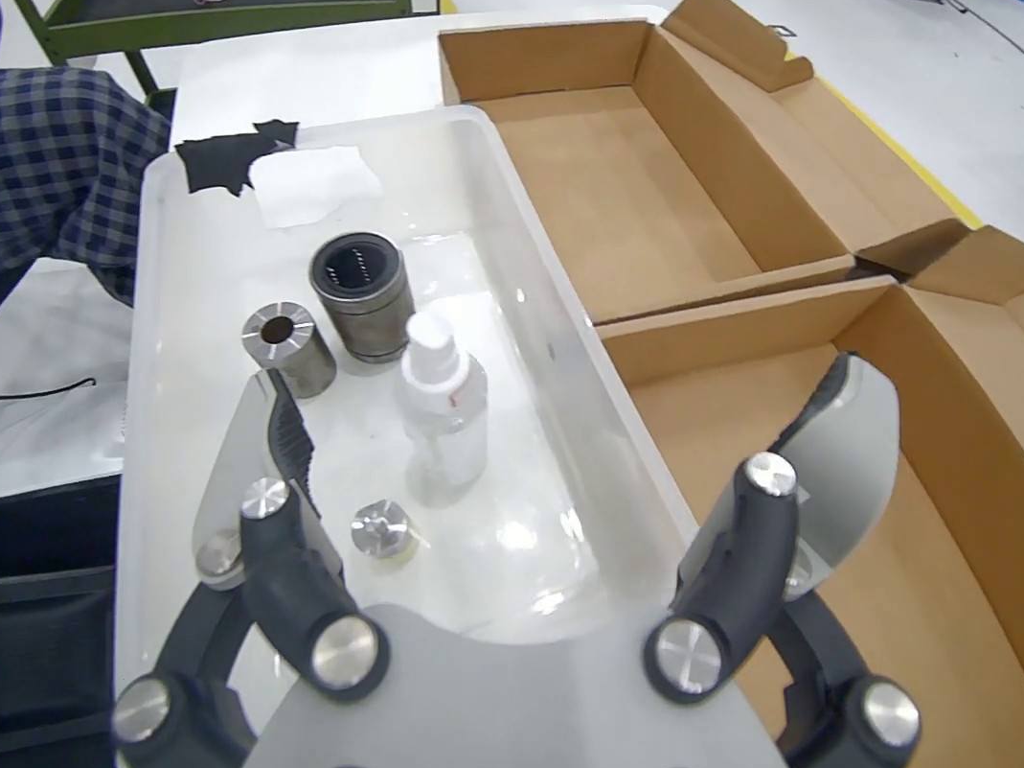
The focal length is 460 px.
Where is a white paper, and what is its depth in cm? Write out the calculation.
Pixel: (307, 182)
Edge pixels: (257, 200), (366, 164)
Size in the image = √((366 − 257)² + (200 − 164)²) = 115 px
Physical size ≈ 7.1 cm
Depth = focal length × physical size / size in the image = 460 × 7.1 / 115 = 28.4 cm
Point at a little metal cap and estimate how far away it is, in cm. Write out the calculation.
Pixel: (383, 526)
Edge pixels: (353, 541), (410, 522)
Size in the image = √((410 − 353)² + (541 − 522)²) = 60 px
Physical size ≈ 2.5 cm
Depth = focal length × physical size / size in the image = 460 × 2.5 / 60 = 19.2 cm
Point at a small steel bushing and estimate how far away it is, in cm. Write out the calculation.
Pixel: (287, 350)
Edge pixels: (256, 311), (330, 385)
Size in the image = √((330 − 256)² + (385 − 311)²) = 105 px
Physical size ≈ 5.9 cm
Depth = focal length × physical size / size in the image = 460 × 5.9 / 105 = 25.8 cm
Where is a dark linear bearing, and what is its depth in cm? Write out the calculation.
Pixel: (363, 294)
Edge pixels: (329, 317), (407, 275)
Size in the image = √((407 − 329)² + (317 − 275)²) = 89 px
Physical size ≈ 4.8 cm
Depth = focal length × physical size / size in the image = 460 × 4.8 / 89 = 24.8 cm
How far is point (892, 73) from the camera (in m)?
2.062
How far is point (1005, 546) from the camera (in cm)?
23.8
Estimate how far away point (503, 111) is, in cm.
44.7
